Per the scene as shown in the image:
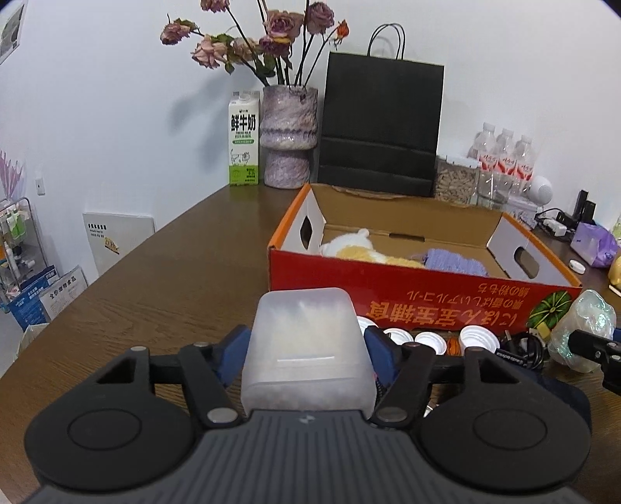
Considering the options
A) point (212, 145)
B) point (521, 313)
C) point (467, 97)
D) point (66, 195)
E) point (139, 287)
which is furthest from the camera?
point (66, 195)

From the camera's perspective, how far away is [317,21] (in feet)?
1.371

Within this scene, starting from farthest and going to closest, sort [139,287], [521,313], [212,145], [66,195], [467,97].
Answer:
[66,195] > [212,145] > [467,97] > [139,287] > [521,313]

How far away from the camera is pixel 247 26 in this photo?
0.578 metres

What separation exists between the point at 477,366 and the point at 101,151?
1.190 metres

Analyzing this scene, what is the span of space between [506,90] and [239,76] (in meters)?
0.724

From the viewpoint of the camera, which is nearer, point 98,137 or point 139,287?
point 139,287

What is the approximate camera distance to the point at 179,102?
70.9 cm

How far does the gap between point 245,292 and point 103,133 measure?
962 millimetres

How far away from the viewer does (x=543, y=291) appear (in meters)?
0.211

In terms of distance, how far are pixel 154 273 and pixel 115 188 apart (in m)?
0.814

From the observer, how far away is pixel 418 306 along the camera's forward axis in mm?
239

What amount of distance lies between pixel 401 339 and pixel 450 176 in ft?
1.628

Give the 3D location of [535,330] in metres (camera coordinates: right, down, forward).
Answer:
(0.231, 0.072, 0.221)

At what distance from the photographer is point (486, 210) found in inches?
15.95

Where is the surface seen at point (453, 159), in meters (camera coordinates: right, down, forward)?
(0.322, -0.223, 0.558)

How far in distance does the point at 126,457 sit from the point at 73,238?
1494 mm

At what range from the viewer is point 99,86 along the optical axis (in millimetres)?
699

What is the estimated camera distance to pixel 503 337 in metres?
0.233

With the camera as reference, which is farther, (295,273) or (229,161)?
(229,161)

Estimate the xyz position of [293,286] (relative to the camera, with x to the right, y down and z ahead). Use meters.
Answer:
(-0.013, 0.023, 0.249)

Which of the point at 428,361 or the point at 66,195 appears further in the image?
the point at 66,195

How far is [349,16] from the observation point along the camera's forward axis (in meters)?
0.532
